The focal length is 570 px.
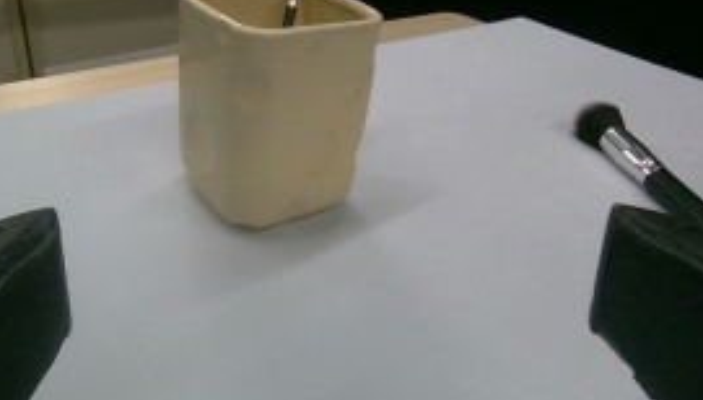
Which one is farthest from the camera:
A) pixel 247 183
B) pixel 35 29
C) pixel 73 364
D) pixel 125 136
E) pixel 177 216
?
pixel 35 29

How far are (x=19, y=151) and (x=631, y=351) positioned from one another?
337mm

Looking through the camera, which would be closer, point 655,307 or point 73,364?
point 655,307

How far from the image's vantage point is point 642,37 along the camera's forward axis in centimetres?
109.0

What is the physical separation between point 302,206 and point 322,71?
77 mm

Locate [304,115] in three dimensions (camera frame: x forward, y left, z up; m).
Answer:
(0.261, 0.022, 0.039)

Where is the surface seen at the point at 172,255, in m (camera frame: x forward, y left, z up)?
(0.269, 0.088, -0.028)

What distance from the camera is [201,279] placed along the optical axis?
0.850 feet

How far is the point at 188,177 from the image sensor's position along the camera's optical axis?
12.78 inches

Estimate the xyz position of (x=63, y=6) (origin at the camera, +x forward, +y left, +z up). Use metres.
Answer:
(1.346, 0.737, 0.496)

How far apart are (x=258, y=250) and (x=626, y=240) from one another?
21.2cm

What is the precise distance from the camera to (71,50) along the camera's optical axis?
1416 mm

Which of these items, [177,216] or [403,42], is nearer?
[177,216]

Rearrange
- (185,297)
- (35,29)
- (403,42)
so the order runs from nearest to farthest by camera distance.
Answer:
(185,297) < (403,42) < (35,29)

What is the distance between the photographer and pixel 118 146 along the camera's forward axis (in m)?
0.34

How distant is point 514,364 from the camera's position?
0.821ft

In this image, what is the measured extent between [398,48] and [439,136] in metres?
0.18

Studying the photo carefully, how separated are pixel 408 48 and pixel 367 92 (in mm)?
305

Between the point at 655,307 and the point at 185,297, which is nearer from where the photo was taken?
the point at 655,307

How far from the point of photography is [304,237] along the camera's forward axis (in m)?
0.30

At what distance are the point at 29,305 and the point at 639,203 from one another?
14.91 inches

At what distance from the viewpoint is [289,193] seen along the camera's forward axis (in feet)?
0.94

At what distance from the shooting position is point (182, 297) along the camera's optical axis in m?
0.25
